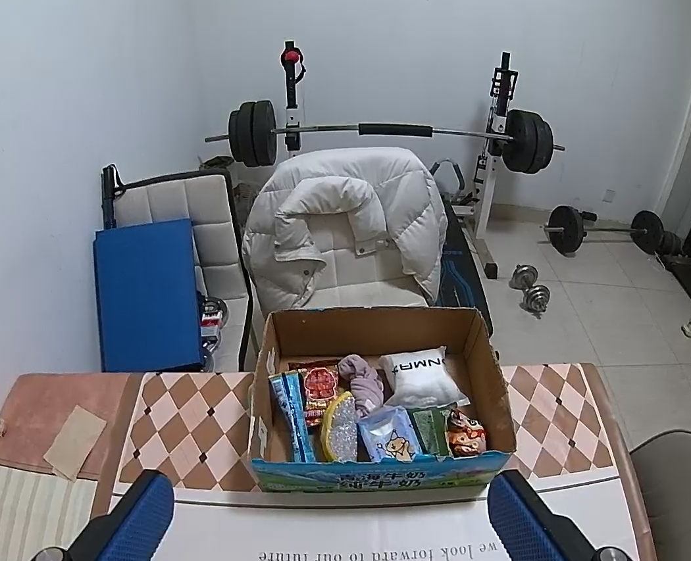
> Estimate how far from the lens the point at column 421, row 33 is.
Around 1778 mm.
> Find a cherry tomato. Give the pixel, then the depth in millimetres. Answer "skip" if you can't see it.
skip
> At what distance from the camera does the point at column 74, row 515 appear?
Around 452 mm.
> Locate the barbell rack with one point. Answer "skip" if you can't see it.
column 379, row 130
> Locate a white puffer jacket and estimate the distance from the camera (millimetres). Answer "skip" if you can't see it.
column 416, row 208, 1169 mm
